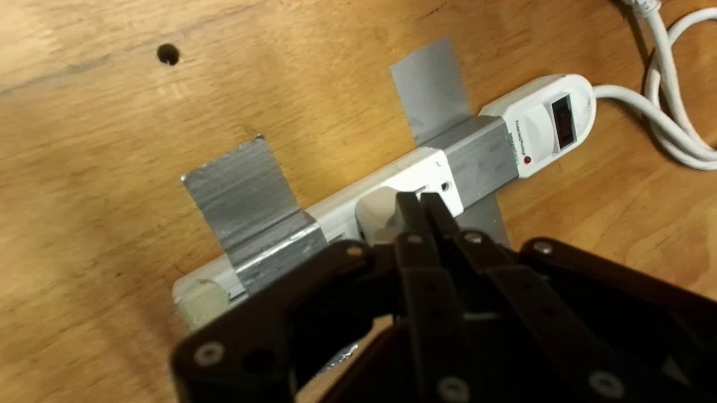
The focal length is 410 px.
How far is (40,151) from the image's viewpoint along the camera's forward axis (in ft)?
0.588

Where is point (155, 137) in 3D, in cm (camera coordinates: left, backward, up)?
(9.8, -19.7, 3.2)

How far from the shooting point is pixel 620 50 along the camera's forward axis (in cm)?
32.2

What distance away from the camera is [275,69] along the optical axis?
8.46 inches

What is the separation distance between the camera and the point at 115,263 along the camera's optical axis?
0.653 feet

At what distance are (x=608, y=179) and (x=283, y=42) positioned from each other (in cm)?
28.9

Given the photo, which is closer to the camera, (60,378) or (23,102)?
(23,102)

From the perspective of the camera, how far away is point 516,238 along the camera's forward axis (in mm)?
314

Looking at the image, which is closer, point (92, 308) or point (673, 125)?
point (92, 308)

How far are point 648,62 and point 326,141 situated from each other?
0.287 metres

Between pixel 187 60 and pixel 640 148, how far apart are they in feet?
1.187

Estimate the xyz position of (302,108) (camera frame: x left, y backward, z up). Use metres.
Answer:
(0.032, -0.225, 0.052)

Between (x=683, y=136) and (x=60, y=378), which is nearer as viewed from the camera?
(x=60, y=378)

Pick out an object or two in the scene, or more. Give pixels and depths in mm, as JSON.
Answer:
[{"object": "pale block", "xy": [204, 303], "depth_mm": 194}]

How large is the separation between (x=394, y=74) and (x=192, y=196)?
13.3 cm

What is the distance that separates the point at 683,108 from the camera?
34.9cm

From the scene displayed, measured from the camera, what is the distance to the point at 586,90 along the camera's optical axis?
0.894 ft

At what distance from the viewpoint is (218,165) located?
8.29 inches
